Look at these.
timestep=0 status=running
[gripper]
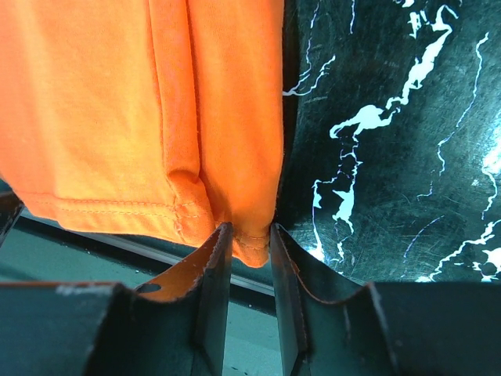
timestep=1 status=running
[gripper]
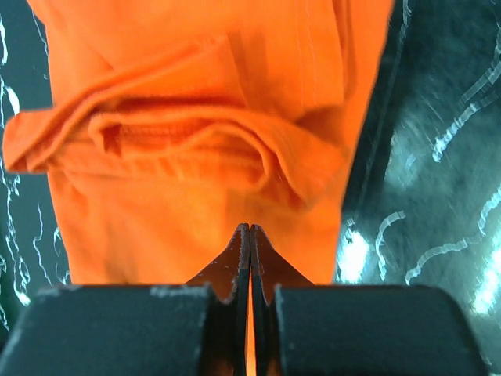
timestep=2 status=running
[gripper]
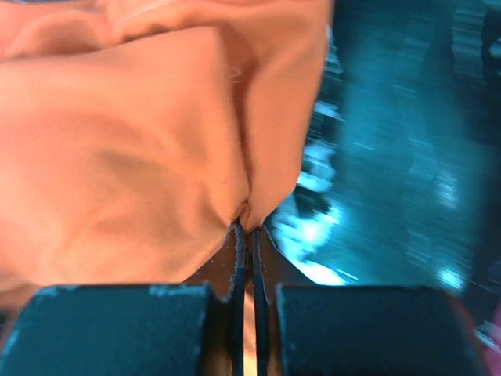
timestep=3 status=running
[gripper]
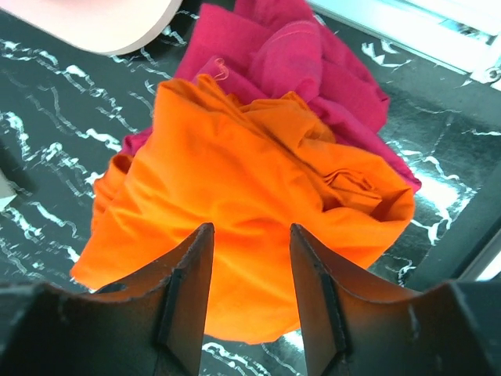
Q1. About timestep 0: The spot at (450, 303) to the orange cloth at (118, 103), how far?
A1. 13.4 cm

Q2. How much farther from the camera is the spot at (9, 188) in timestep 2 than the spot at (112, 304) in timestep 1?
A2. 11.2 cm

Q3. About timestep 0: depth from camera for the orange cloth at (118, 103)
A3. 12.9 cm

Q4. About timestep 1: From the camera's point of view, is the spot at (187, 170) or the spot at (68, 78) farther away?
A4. the spot at (68, 78)

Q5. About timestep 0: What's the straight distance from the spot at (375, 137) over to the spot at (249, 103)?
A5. 5.0 cm

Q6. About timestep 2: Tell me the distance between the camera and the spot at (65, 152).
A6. 13.7 cm

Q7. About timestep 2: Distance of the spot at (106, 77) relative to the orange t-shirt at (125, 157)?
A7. 3.4 cm

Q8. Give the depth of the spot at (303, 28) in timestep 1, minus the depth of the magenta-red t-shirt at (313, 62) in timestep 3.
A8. -9.8 cm

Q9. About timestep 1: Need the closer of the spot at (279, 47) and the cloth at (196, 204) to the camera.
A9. the spot at (279, 47)

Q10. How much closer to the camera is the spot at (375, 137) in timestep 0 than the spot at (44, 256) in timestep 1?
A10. 14.3 cm

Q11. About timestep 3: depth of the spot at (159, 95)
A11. 19.4 cm

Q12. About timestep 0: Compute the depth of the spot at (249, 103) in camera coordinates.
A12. 11.8 cm

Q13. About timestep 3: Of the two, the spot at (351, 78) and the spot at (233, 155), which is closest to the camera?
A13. the spot at (233, 155)

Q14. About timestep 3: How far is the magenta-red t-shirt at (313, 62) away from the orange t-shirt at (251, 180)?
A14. 10.3 cm

